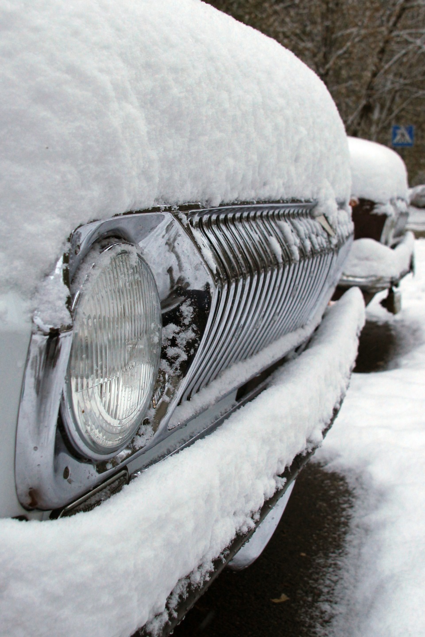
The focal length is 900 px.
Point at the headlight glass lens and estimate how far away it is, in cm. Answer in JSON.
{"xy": [113, 349], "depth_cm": 74.7}
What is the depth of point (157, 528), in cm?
72.7
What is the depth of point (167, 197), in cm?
78.7
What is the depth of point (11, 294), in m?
0.693
